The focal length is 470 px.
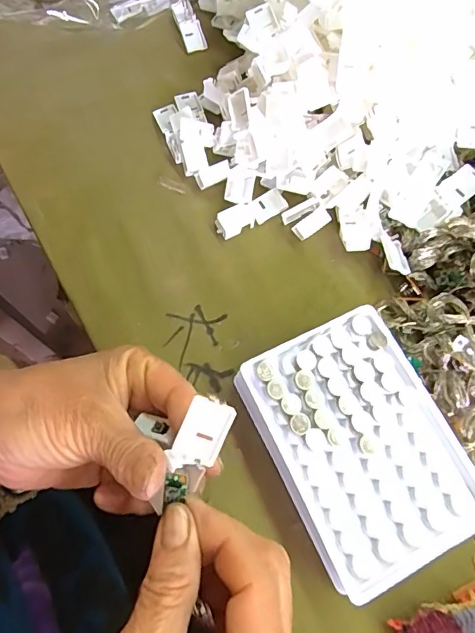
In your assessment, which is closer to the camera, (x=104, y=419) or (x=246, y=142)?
(x=104, y=419)

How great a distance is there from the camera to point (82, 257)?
33.3cm

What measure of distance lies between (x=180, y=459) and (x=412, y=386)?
5.81 inches

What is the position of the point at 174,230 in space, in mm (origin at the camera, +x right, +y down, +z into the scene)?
(-48, -68, 343)

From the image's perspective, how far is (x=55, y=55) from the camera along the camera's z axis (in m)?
0.380

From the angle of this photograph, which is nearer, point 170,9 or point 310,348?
point 310,348

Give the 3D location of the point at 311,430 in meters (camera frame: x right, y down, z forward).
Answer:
(0.041, 0.060, 0.275)

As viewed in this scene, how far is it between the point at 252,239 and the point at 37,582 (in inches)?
10.53

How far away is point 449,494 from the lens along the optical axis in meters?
0.279

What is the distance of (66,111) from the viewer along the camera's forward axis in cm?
36.5

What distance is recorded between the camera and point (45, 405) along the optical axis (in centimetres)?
22.7

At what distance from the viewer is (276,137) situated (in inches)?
12.77

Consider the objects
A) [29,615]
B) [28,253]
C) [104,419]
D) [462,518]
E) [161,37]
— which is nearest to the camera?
[104,419]

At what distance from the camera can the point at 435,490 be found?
11.02 inches

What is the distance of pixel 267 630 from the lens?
0.587 feet

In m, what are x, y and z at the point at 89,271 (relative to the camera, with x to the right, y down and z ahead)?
(-0.106, -0.035, 0.331)

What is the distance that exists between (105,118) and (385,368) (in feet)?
0.945

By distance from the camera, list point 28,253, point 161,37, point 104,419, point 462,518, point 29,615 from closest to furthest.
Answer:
point 104,419
point 462,518
point 29,615
point 161,37
point 28,253

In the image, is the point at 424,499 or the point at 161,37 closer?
the point at 424,499

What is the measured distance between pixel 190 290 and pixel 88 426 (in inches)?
5.17

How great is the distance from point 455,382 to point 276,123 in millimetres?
206

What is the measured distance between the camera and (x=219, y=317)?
326 mm

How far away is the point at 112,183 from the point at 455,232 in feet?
0.823
